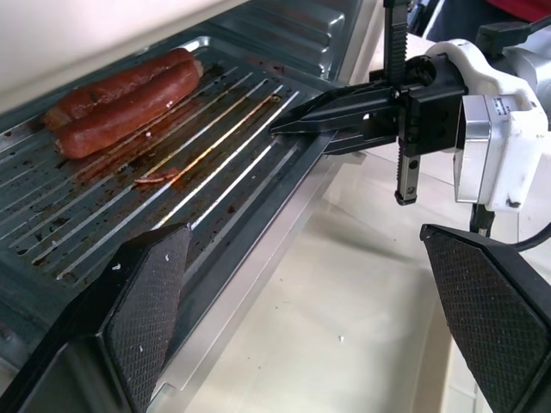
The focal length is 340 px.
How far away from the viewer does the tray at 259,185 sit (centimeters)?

It's 17.1 cm away.

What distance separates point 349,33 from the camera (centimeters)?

The camera is 23.8 cm from point 349,33.

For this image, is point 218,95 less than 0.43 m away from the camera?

Yes.

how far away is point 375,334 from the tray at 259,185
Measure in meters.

I get 0.129 m.

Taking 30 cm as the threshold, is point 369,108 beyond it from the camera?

No.

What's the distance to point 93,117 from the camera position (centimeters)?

17.6 cm from the camera.

